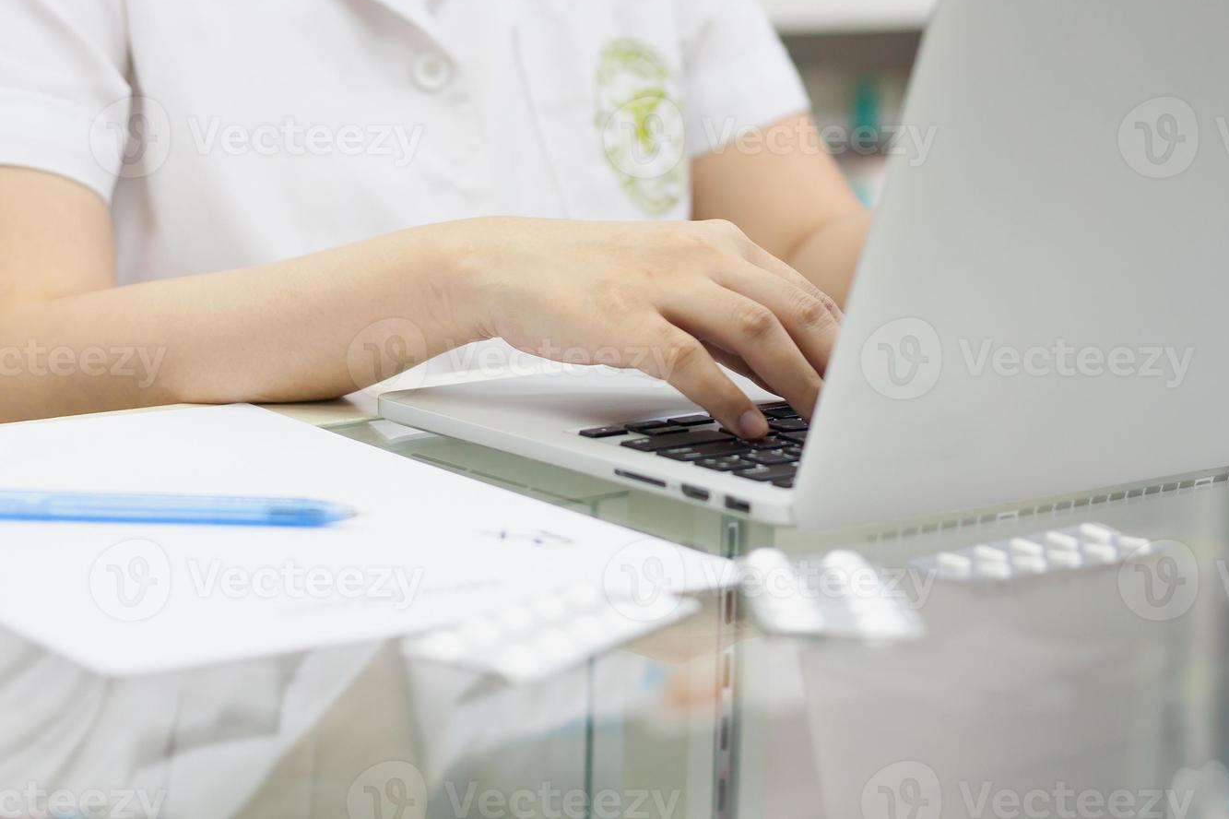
Could you estimate how far the laptop keyboard at (720, 445) is from the camera? 72.7 centimetres
Find the depth of the blister pack of pills at (549, 631). 57.7 centimetres
